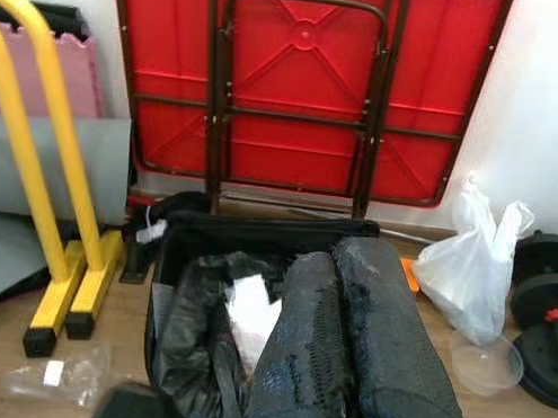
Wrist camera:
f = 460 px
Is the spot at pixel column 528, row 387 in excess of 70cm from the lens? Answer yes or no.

yes

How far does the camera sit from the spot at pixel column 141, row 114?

approximately 119.7cm

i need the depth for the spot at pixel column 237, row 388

approximately 81.1cm

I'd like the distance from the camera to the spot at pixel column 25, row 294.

approximately 119.9cm

